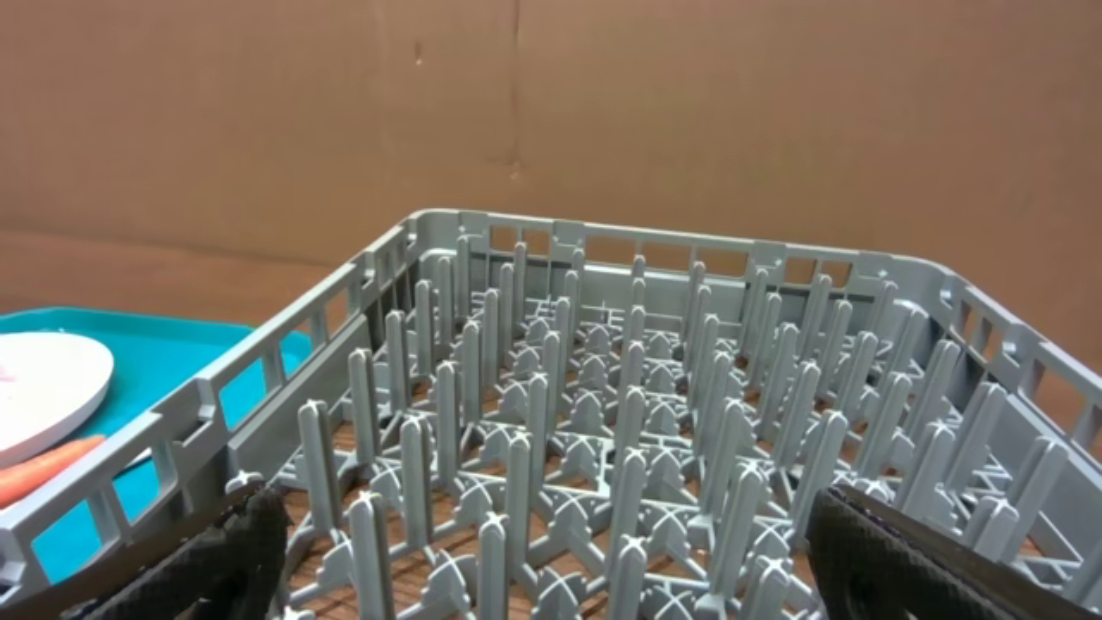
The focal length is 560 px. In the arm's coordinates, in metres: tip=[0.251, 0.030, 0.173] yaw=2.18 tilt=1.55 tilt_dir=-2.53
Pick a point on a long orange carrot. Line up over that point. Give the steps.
Long orange carrot: at (24, 476)
Spot straight below the gripper: below the image
Offset right in the image ≈ -0.285 m
Offset up in the image ≈ 0.168 m
Image right, in the arm's axes = (cos(yaw), sin(yaw)) = (cos(2.18), sin(2.18)) = (-0.572, 0.820)
Image up, in the arm's axes = (-sin(yaw), cos(yaw)) = (-0.820, -0.572)
Move = offset right · image right + offset up · image up = -0.285 · (-0.572, 0.820) + 0.168 · (-0.820, -0.572) = (0.025, -0.330) m
Goal = tip + move = (0.251, 0.030) + (0.025, -0.330) = (0.276, -0.300) m
Distance to move = √(0.025² + (-0.330)²) = 0.331 m
Lined up before moving (within 0.02 m)? 0.331 ≥ 0.02, so no
